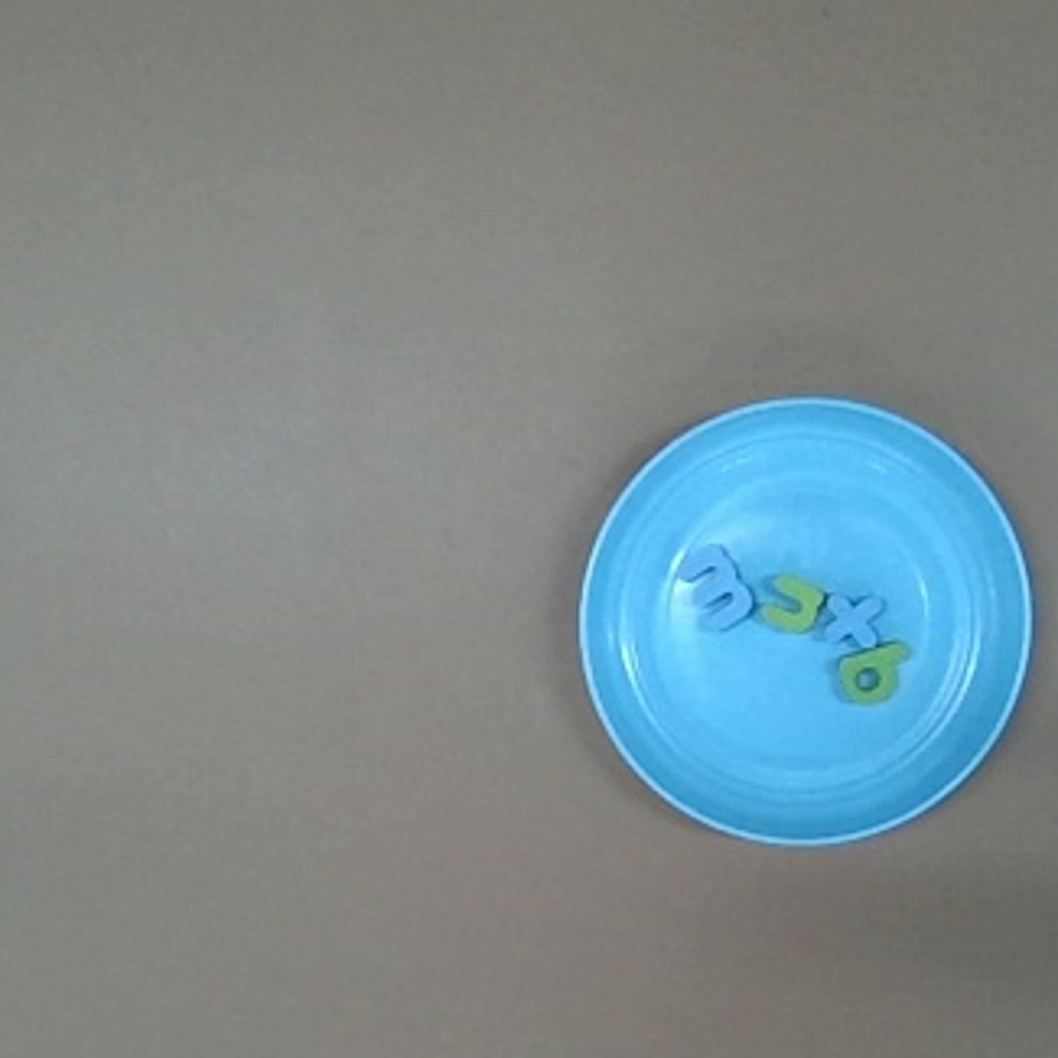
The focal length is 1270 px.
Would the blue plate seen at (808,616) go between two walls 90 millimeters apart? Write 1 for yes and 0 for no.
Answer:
0
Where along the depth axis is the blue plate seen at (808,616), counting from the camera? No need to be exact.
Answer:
577 millimeters
